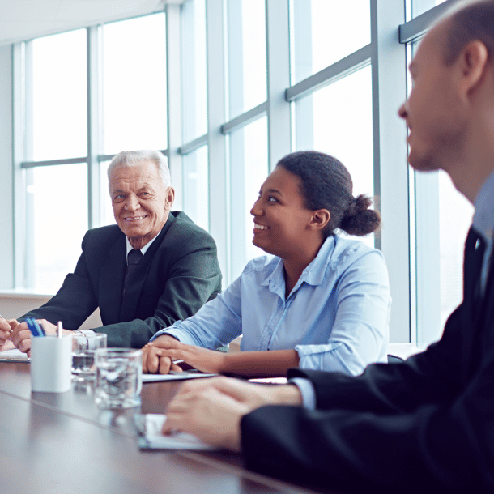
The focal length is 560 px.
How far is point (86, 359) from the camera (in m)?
1.381
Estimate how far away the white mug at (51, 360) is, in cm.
123.5
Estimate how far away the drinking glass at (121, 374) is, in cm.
107.8
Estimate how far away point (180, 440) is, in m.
0.813
